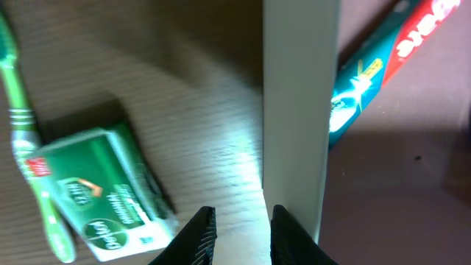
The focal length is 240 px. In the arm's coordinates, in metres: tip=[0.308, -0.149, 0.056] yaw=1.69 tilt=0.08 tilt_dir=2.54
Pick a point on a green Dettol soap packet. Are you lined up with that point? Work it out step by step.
Green Dettol soap packet: at (92, 173)
Spot straight below the gripper: (229, 145)
Error right in the image ≈ -0.076 m
Error up in the image ≈ -0.003 m
Image right, in the arm's axes = (cos(yaw), sin(yaw)) = (cos(1.69), sin(1.69)) = (-0.119, 0.993)
Image up, in the arm's axes = (-sin(yaw), cos(yaw)) = (-0.993, -0.119)
Move = error right × image right + error up × image up = -0.076 × (-0.119, 0.993) + (-0.003) × (-0.993, -0.119) = (0.012, -0.075) m
Goal = tip + move = (0.308, -0.149) + (0.012, -0.075) = (0.320, -0.224) m
Length of the move = √(0.012² + (-0.075)²) = 0.076 m
Lined up (within 0.02 m)? 0.076 ≥ 0.02, so no
